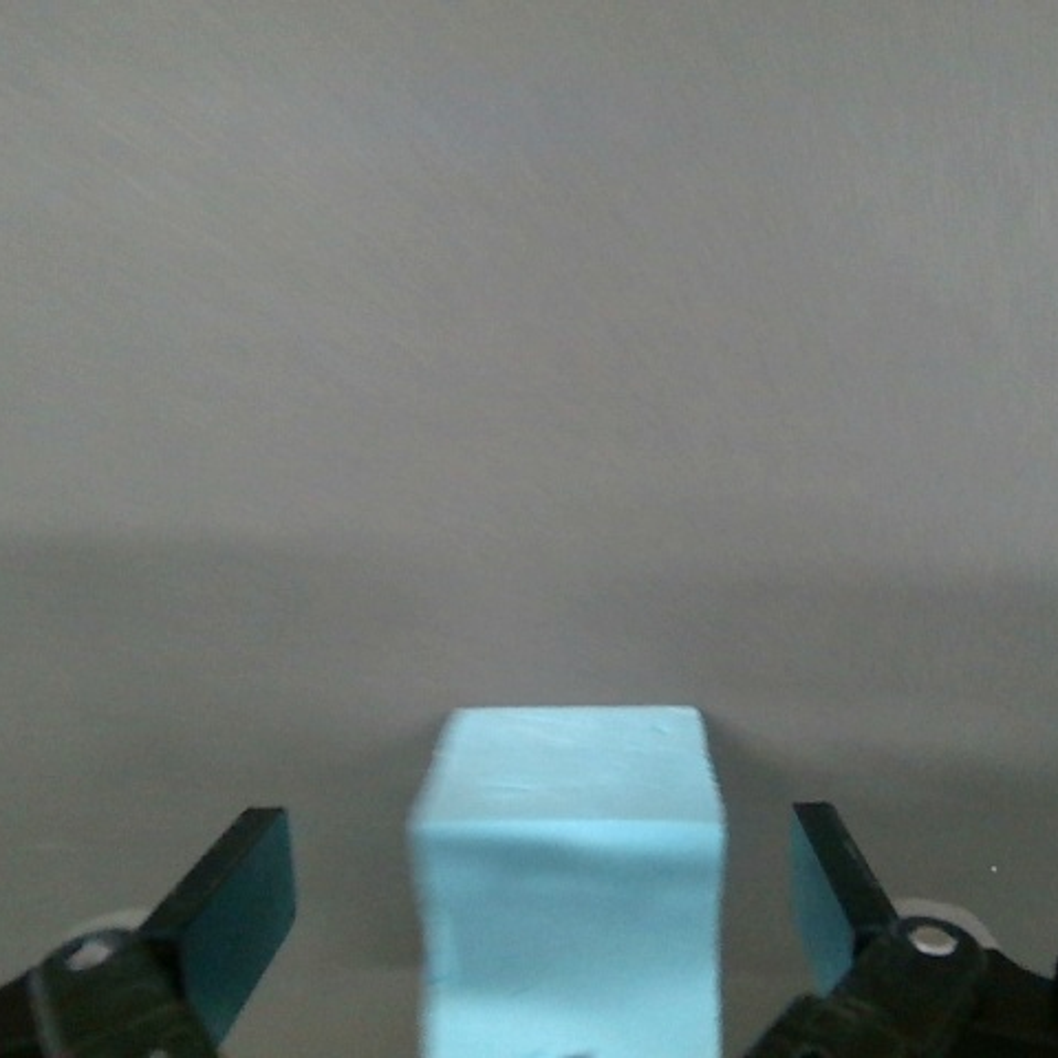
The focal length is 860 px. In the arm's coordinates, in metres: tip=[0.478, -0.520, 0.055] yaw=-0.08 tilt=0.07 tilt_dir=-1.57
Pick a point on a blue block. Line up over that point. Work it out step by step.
Blue block: pixel (567, 869)
Where the gripper would land: (547, 831)
Offset right in the picture ~ 0.004 m
Offset up in the picture ~ -0.009 m
Picture right, in the arm's axes = (cos(yaw), sin(yaw)) = (cos(-0.08), sin(-0.08)) = (0.997, -0.080)
Picture up, in the arm's axes = (-sin(yaw), cos(yaw)) = (0.080, 0.997)
Move = offset right * picture right + offset up * picture up = 0.004 * (0.997, -0.080) + (-0.009) * (0.080, 0.997) = (0.003, -0.009) m
Target = tip + move = (0.478, -0.520) + (0.003, -0.009) = (0.481, -0.529) m
Length of the move = sqrt(0.003**2 + (-0.009)**2) = 0.009 m
Lined up before the move (within 0.02 m)? 0.009 < 0.02, so yes
